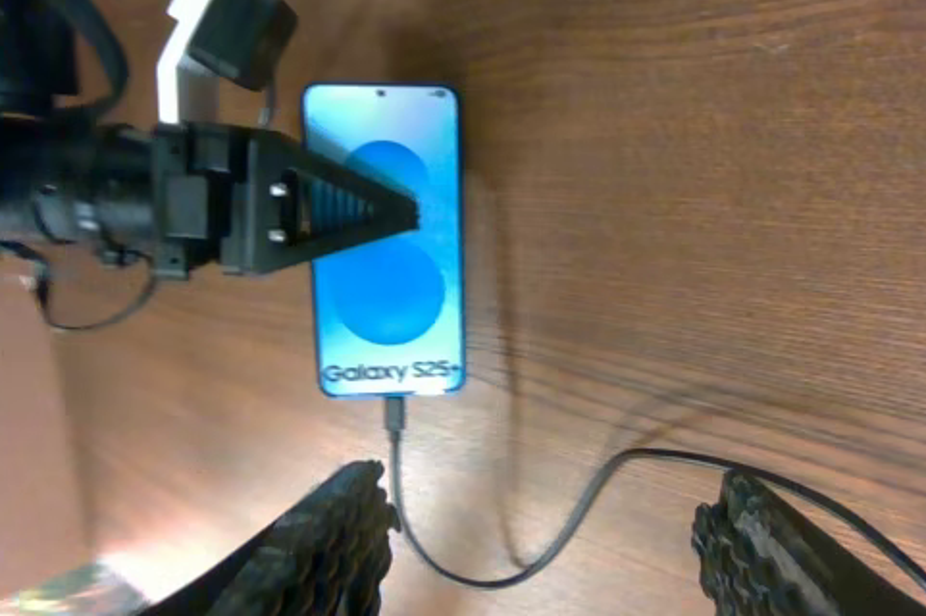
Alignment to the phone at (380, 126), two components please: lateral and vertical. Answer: 8.5 cm to the left and 0.8 cm up.
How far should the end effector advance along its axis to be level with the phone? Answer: 23.1 cm in the pointing direction.
